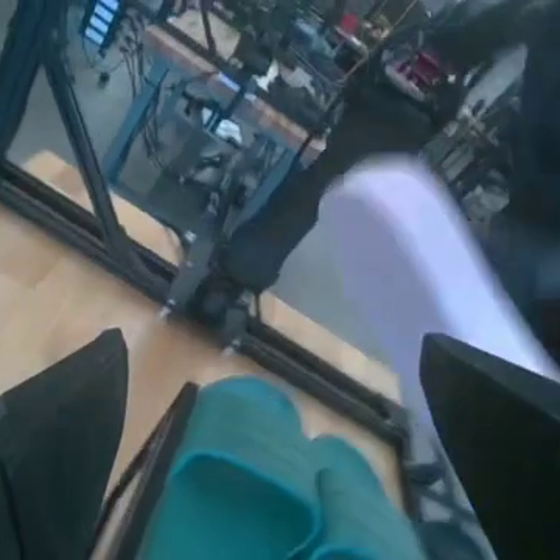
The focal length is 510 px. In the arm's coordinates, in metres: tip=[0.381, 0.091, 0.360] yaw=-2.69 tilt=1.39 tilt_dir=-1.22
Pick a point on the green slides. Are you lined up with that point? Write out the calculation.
Green slides: pixel (266, 469)
Spot straight below the gripper: below the image
Gap right in the image ≈ 0.113 m
Gap up in the image ≈ 0.114 m
Image right, in the arm's axes = (cos(yaw), sin(yaw)) = (cos(-2.69), sin(-2.69)) = (-0.900, -0.436)
Image up, in the arm's axes = (-sin(yaw), cos(yaw)) = (0.436, -0.900)
Move = gap right · image right + gap up · image up = 0.113 · (-0.900, -0.436) + 0.114 · (0.436, -0.900) = (-0.052, -0.152) m
New position = tip + move = (0.381, 0.091) + (-0.052, -0.152) = (0.329, -0.061) m
Distance to move = √((-0.052)² + (-0.152)²) = 0.161 m
Lined up (within 0.02 m)? 0.161 ≥ 0.02, so no
